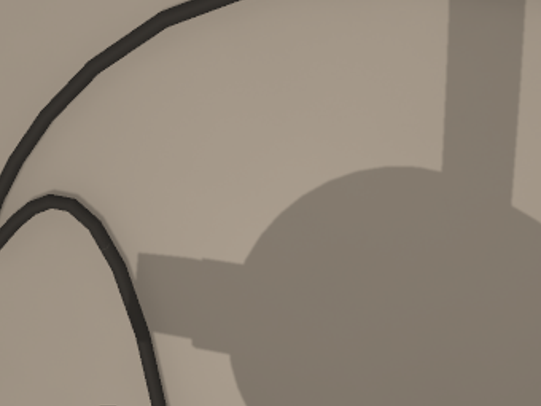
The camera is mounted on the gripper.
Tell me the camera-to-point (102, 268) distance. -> 0.153 m.
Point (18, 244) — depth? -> 0.155 m.
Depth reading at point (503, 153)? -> 0.133 m.
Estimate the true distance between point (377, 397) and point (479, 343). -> 0.030 m.
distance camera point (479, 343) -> 0.141 m.
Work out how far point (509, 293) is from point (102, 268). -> 0.108 m.
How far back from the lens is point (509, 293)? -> 0.138 m.
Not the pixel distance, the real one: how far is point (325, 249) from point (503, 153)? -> 0.048 m.
